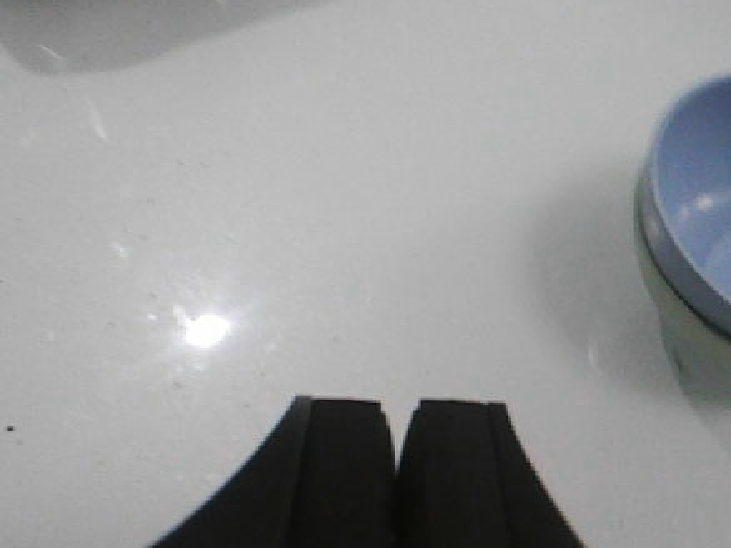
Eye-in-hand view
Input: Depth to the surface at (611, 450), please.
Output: I'd estimate 35.5cm.
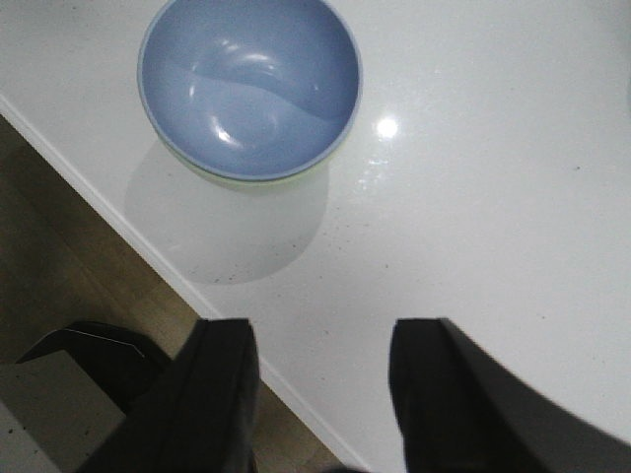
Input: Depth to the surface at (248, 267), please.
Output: I'd estimate 31.8cm.
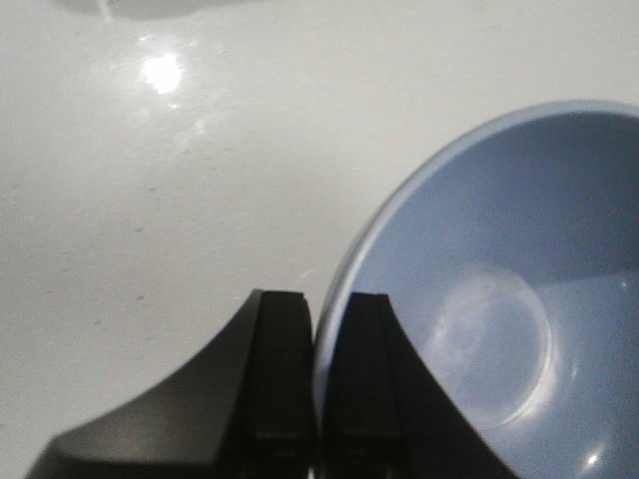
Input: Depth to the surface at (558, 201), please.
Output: I'd estimate 15.1cm.
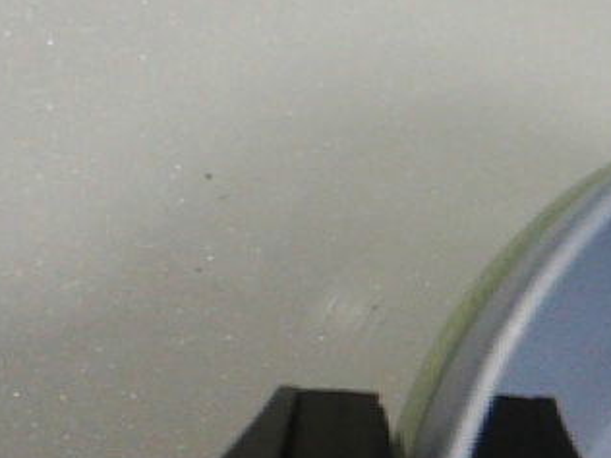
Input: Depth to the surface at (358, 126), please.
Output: I'd estimate 18.0cm.
